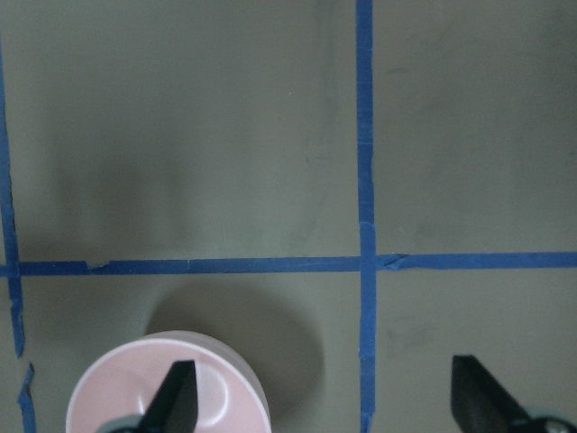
Given 100 millimetres, is pixel (488,340) nearer the camera than that? Nope
How far is pixel (111,97) from me, looking through this camera? Roughly is fine. Spell it out. Two hundred seventy-five millimetres
What's the camera depth reading for pixel (552,32)? Roughly is fine. Spell it out. Two hundred forty-nine millimetres
